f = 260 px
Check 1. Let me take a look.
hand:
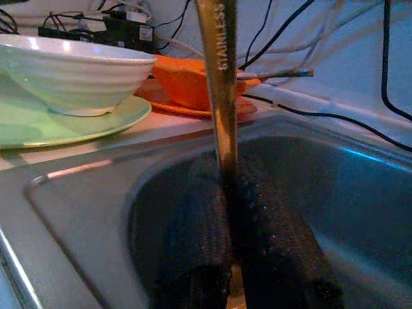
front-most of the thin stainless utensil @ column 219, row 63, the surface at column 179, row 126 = thin stainless utensil @ column 219, row 63
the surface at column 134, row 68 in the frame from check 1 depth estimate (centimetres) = 25.1
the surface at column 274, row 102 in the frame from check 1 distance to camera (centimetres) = 51.1
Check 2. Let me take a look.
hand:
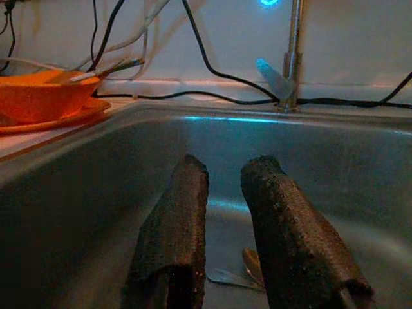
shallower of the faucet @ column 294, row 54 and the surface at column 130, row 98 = faucet @ column 294, row 54
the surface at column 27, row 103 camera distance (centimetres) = 34.8
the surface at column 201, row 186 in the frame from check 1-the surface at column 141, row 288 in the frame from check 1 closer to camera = surface at column 201, row 186 in the frame from check 1
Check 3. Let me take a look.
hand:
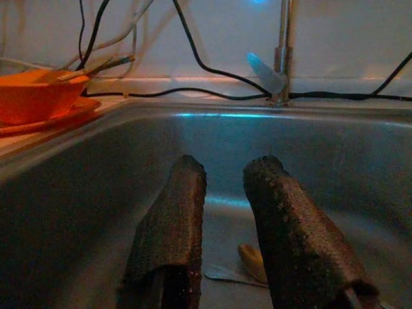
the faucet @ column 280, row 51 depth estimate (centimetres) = 39.0
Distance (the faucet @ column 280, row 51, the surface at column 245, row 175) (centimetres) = 34.7
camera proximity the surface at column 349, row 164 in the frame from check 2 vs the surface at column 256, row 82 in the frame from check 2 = surface at column 349, row 164 in the frame from check 2
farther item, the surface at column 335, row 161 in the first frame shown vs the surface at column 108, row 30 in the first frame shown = surface at column 108, row 30 in the first frame shown
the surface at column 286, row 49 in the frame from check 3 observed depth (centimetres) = 38.8
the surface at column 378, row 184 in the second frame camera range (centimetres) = 36.3
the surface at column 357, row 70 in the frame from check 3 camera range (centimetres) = 42.2
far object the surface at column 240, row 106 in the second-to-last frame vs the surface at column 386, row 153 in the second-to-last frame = surface at column 240, row 106 in the second-to-last frame
